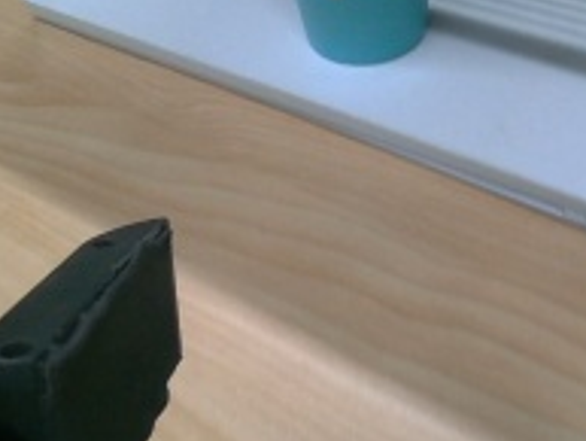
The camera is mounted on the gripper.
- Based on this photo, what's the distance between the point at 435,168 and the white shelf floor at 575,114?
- 2.7 inches
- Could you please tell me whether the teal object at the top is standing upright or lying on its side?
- Standing upright
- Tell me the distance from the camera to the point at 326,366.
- 9.2 inches
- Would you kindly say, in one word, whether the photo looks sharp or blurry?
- Blurry
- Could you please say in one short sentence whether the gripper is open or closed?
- I can't tell, because only one side of the gripper is in view.
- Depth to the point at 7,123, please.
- 13.8 inches
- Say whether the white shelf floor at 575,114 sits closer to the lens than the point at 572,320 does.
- no
